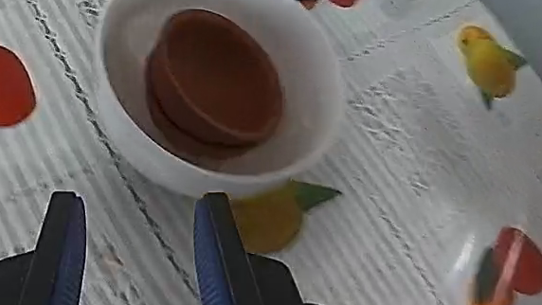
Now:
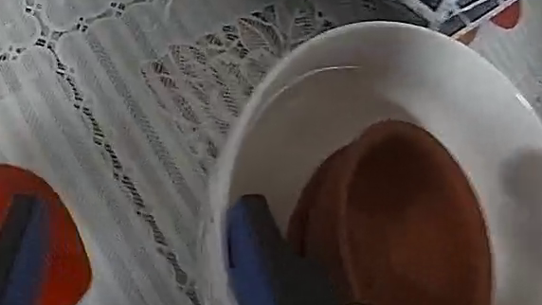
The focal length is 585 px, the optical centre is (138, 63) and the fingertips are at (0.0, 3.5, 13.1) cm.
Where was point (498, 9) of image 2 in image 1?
out of view
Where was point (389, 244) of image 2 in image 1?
[207, 84]
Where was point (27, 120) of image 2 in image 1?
[7, 24]
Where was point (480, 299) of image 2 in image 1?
[272, 118]
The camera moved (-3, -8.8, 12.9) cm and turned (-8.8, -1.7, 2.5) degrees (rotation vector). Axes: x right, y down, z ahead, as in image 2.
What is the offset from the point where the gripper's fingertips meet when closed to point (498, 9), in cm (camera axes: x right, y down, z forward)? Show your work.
In image 1: out of view, so can't triangulate
Estimated depth ≈ 24.1 cm
Right of the camera ≈ 17.3 cm
Down from the camera ≈ -2.6 cm
Offset = (right, down, depth) − fingertips = (17.3, -2.6, 24.1) − (0.0, 3.5, 13.1) = (17.3, -6.1, 11.0) cm
Is that point where the fingertips would close? no
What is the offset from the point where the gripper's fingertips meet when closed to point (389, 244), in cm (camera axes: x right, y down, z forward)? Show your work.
In image 1: (207, 84)
Lens distortion: too large to triangulate
Estimated depth ≈ 14.2 cm
Right of the camera ≈ 6.8 cm
Down from the camera ≈ 4.9 cm
Offset = (right, down, depth) − fingertips = (6.8, 4.9, 14.2) − (0.0, 3.5, 13.1) = (6.8, 1.4, 1.1) cm
Is that point where the fingertips would close? no
